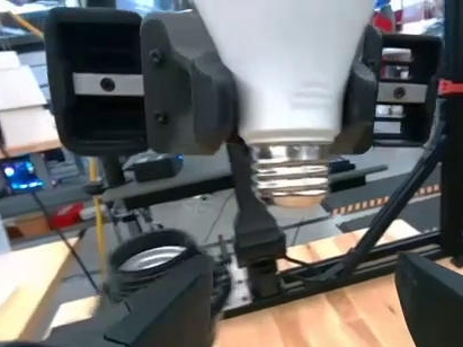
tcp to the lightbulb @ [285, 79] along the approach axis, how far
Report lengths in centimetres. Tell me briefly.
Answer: 2.3 centimetres forward.
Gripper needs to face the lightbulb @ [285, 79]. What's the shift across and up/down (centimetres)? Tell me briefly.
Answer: 0.7 centimetres to the left and 5.3 centimetres up to line up with the lightbulb @ [285, 79].
